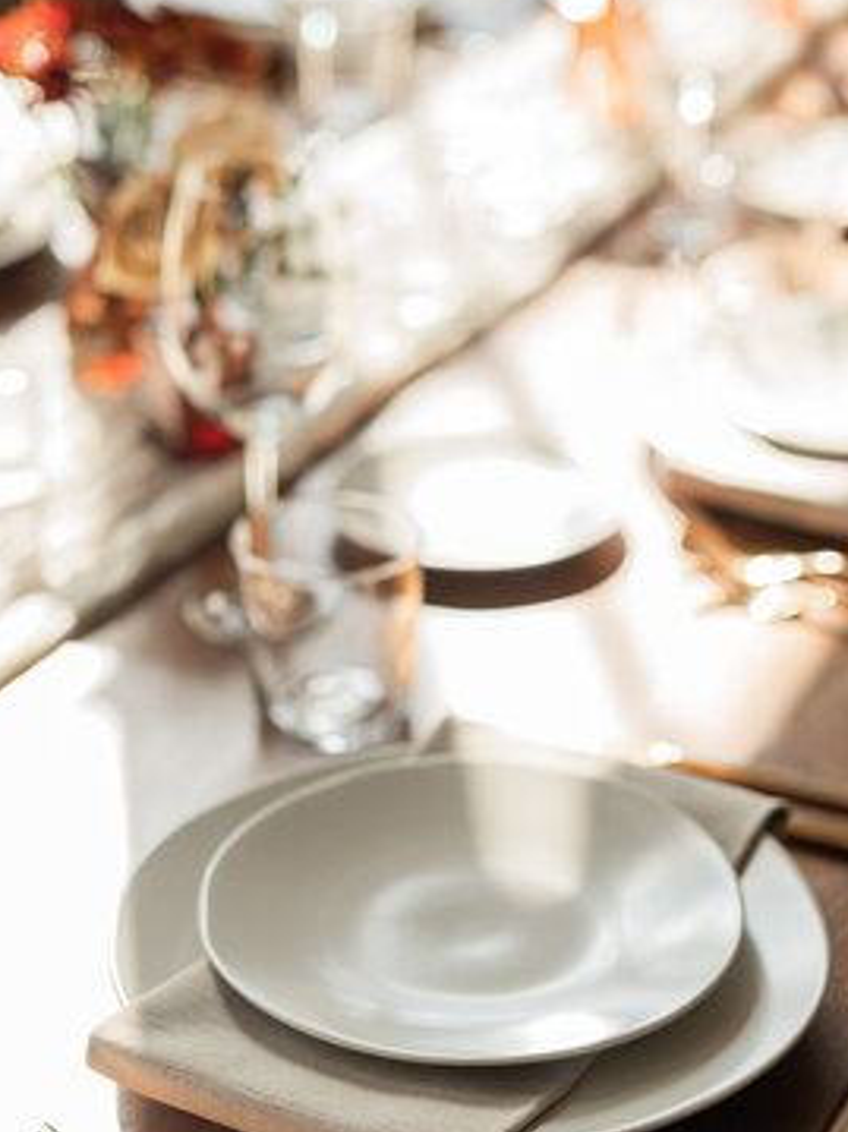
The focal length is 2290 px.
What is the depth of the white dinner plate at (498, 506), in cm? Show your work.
Edges: (341, 485), (589, 477)
Physical span ≈ 14.9 cm
Span in the image = √((589 - 341)² + (485 - 477)²) = 248 px
Distance = focal length · physical span / span in the image = 2290 · 14.9 / 248 = 137.6 cm
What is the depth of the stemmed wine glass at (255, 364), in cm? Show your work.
Edges: (246, 153), (264, 533)
Physical span ≈ 22.8 cm
Span in the image = √((264 - 246)² + (533 - 153)²) = 380 px
Distance = focal length · physical span / span in the image = 2290 · 22.8 / 380 = 137.4 cm
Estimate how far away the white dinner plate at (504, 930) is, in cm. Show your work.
Edges: (197, 913), (743, 910)
Physical span ≈ 23.1 cm
Span in the image = √((743 - 197)² + (913 - 910)²) = 546 px
Distance = focal length · physical span / span in the image = 2290 · 23.1 / 546 = 96.9 cm
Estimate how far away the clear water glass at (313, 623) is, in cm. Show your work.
Edges: (325, 493), (327, 754)
Physical span ≈ 13.2 cm
Span in the image = √((327 - 325)² + (754 - 493)²) = 261 px
Distance = focal length · physical span / span in the image = 2290 · 13.2 / 261 = 115.8 cm
